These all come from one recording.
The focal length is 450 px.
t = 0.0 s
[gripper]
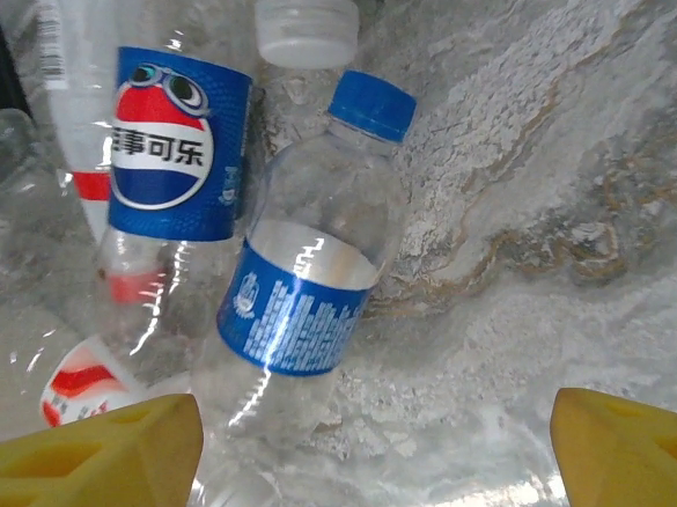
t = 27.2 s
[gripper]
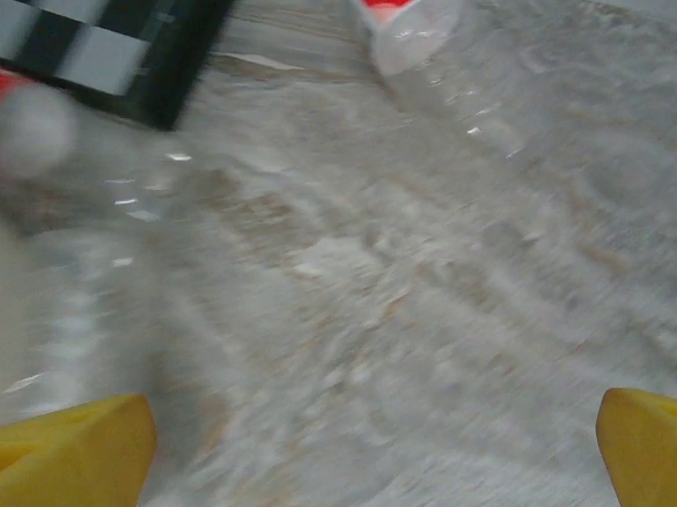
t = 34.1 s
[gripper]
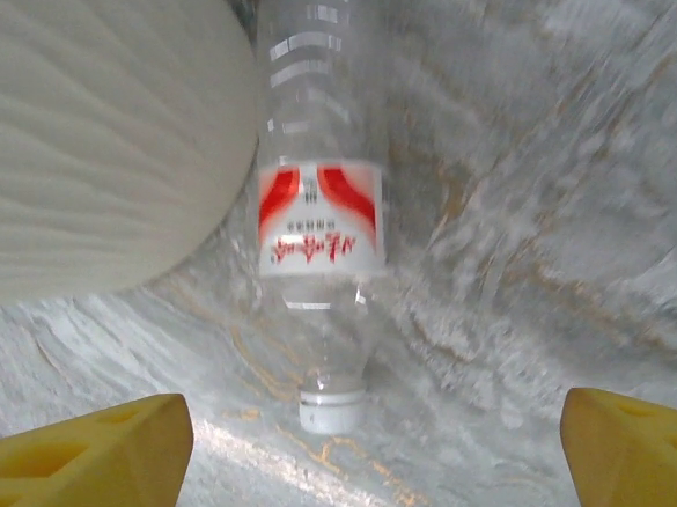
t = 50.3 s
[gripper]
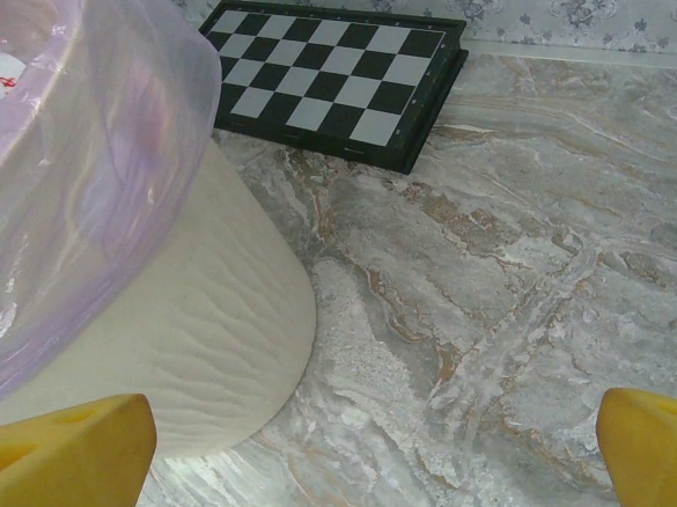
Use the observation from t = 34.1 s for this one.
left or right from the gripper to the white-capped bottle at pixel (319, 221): left
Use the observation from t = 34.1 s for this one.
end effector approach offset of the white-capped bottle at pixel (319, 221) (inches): 4.3
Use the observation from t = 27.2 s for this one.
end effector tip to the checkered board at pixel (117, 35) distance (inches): 11.9
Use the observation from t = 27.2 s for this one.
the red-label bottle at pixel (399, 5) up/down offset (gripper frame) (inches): 3.4 up
